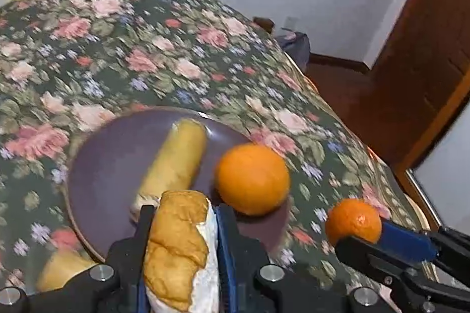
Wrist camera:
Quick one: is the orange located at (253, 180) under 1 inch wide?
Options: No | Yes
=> No
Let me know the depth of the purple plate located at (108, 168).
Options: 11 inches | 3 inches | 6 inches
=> 11 inches
